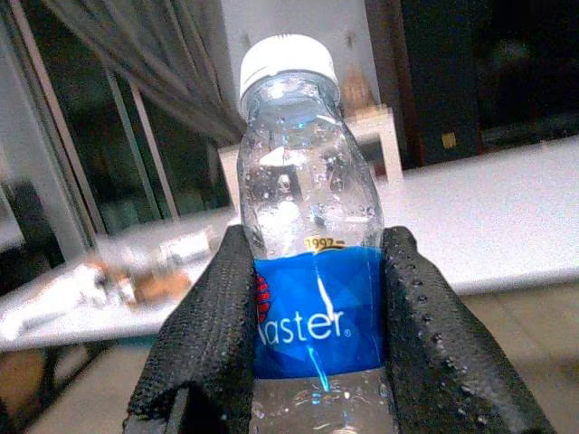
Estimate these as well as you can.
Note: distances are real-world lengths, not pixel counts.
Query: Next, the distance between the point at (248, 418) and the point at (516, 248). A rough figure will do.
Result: 474 mm
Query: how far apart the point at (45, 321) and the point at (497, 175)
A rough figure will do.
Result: 895 mm
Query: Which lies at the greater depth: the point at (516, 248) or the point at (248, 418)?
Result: the point at (516, 248)
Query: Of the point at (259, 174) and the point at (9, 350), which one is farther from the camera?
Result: the point at (9, 350)
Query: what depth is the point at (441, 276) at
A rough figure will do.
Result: 76 mm
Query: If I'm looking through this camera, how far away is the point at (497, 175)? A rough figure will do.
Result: 788 mm
